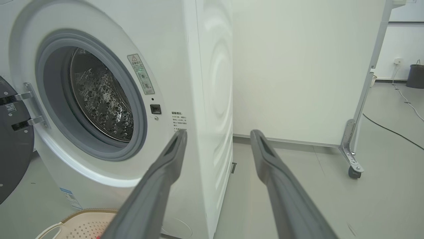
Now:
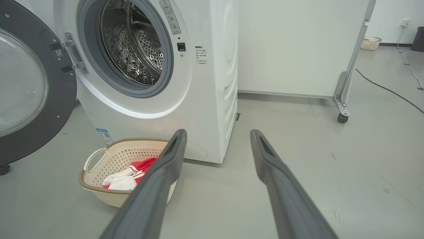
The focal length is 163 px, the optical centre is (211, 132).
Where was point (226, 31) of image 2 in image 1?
[216, 86]
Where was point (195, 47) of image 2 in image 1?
[172, 113]
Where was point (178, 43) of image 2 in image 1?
[151, 105]
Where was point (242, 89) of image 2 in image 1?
[239, 134]
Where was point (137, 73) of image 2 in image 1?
[119, 120]
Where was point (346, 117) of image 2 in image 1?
[359, 173]
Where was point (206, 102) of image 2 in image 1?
[189, 176]
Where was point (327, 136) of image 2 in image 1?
[340, 198]
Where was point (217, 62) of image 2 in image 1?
[202, 128]
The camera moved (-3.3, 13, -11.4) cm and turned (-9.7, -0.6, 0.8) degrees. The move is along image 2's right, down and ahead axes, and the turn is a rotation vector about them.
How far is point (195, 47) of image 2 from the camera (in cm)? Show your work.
Match in image 1: (172, 113)
Lens distortion: small
With the camera's turn undone = (172, 113) rotated by (9.7, 0.6, -0.8) degrees = (172, 85)
Shift in y = 85 - 47 = 38 px
Pixels from centre = 85 - 132 = -47 px
Depth = (focal length * move down - pixels from centre * move ahead) / shift = (163 * 13 - (-47) * (-11.4)) / 38 = (2119 - 535.8) / 38 = 1583.2 / 38 = 41.7 cm
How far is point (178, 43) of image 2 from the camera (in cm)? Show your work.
Match in image 1: (151, 105)
Lens distortion: small
With the camera's turn undone = (151, 105) rotated by (9.7, 0.6, -0.8) degrees = (150, 77)
Shift in y = 77 - 43 = 34 px
Pixels from centre = 77 - 132 = -55 px
Depth = (focal length * move down - pixels from centre * move ahead) / shift = (163 * 13 - (-55) * (-11.4)) / 34 = (2119 - 627) / 34 = 1492 / 34 = 43.9 cm
